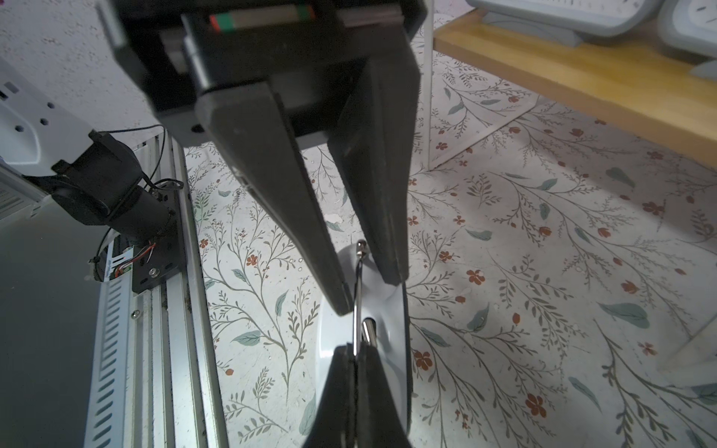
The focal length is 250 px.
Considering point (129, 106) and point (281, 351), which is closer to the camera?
point (281, 351)

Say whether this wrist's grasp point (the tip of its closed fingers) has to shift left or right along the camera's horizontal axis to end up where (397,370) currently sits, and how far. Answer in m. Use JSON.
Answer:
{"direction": "right", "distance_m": 0.017}

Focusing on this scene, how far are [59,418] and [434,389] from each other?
1.303ft

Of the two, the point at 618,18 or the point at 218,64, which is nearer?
the point at 218,64

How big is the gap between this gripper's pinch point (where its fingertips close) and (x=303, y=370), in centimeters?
18.6

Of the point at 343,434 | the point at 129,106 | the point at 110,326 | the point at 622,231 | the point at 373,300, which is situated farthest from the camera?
the point at 129,106

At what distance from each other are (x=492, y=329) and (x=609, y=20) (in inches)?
9.07

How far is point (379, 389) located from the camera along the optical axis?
0.072 m

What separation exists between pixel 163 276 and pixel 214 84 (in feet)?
1.216

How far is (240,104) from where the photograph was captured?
0.067 m

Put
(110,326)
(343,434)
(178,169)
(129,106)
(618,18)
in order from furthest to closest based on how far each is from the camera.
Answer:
(129,106), (178,169), (110,326), (618,18), (343,434)

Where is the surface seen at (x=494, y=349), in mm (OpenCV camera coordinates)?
(126, 110, 227)

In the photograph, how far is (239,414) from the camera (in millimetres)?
238

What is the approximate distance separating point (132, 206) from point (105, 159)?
0.202ft

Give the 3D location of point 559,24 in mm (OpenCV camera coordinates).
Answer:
(148, -131, 181)

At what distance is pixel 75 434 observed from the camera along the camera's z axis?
258 millimetres

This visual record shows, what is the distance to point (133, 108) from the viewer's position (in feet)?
1.793

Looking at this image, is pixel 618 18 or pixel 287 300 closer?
pixel 618 18

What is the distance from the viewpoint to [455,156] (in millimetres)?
369

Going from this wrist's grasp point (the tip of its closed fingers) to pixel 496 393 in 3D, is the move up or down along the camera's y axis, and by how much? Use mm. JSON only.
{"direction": "down", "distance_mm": 86}

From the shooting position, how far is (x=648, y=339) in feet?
0.688

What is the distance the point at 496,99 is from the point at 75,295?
2.341ft

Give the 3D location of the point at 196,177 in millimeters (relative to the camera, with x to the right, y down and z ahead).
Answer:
(-298, -73, 468)

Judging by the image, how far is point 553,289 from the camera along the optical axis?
0.804 ft

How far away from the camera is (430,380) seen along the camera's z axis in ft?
0.736

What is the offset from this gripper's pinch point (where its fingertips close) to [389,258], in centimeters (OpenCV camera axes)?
(1.3, -3.6, 0.8)

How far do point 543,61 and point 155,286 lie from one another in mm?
481
